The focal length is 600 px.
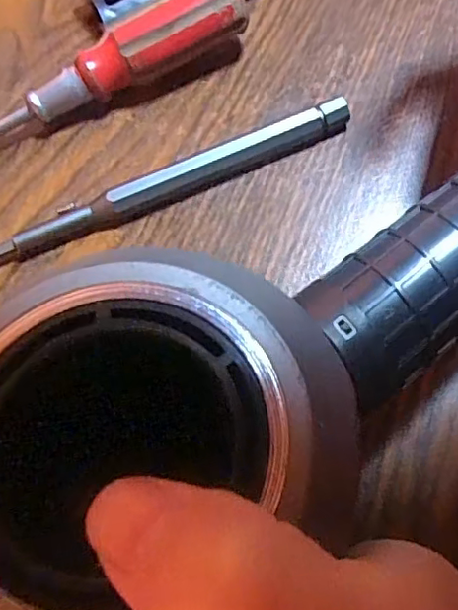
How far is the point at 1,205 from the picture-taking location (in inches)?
8.90

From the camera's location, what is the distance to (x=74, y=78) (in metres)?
0.224

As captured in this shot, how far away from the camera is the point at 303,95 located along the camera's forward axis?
0.756 ft

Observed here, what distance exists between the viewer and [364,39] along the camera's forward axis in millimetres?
237

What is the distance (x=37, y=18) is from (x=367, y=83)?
13.3cm

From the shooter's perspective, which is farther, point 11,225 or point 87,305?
point 11,225

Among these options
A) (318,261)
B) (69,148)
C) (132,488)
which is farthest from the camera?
(69,148)

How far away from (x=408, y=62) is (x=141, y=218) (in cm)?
12.1

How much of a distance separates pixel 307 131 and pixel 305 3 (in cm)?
6.8

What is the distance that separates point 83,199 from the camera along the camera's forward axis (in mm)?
224

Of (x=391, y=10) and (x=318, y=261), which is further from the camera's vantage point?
(x=391, y=10)

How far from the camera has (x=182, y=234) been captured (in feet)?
0.705

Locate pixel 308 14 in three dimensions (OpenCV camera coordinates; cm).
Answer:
(3.4, -11.8, 24.4)

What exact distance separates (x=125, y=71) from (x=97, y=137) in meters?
0.026

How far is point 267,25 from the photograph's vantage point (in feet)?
0.799

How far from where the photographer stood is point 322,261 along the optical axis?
0.675ft

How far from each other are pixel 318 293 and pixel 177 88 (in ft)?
0.410

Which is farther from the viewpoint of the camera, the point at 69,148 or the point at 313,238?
the point at 69,148

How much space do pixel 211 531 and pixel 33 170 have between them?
0.184 meters

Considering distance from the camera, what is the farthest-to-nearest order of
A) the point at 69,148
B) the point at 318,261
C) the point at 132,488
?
the point at 69,148 → the point at 318,261 → the point at 132,488

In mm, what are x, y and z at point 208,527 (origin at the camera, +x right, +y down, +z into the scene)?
(-2, 29, 77)

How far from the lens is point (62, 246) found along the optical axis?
218 mm

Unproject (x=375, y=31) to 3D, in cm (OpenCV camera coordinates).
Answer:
(6.1, -11.1, 23.8)
